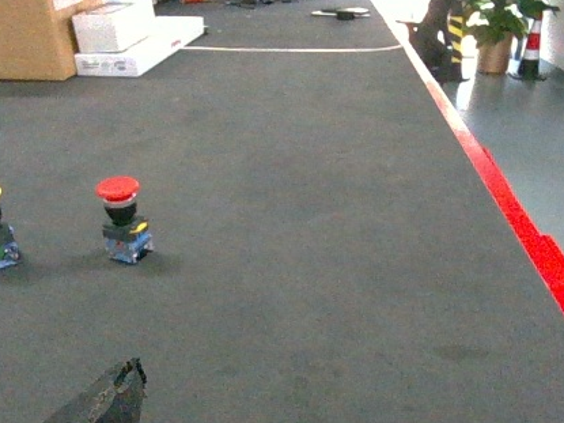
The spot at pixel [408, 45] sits 152.1 centimeters from the camera.
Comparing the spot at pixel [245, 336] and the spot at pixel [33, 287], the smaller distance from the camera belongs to the spot at pixel [245, 336].
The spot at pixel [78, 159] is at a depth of 79.8 centimeters.
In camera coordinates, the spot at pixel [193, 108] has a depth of 101.5 centimeters.
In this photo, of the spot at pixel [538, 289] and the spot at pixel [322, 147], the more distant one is the spot at pixel [322, 147].
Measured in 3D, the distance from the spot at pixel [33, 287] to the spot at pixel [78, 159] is 33.4 centimeters.
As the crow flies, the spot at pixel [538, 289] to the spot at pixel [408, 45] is 116.3 centimeters.
